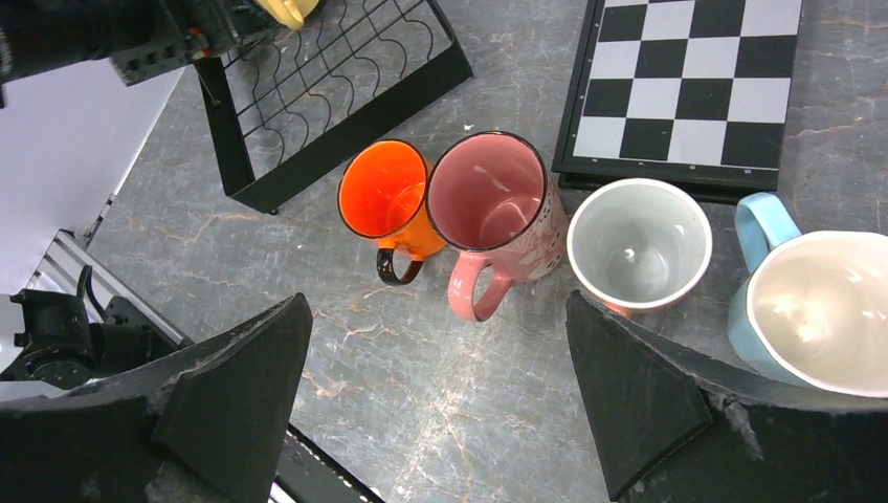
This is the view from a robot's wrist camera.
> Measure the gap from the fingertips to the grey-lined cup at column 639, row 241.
Measured at the fingertips, my distance to the grey-lined cup at column 639, row 241 is 269 mm.
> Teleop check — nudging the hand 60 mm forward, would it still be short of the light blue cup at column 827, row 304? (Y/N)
Y
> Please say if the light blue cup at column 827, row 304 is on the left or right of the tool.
To grasp the light blue cup at column 827, row 304, the jaws have to slide right.
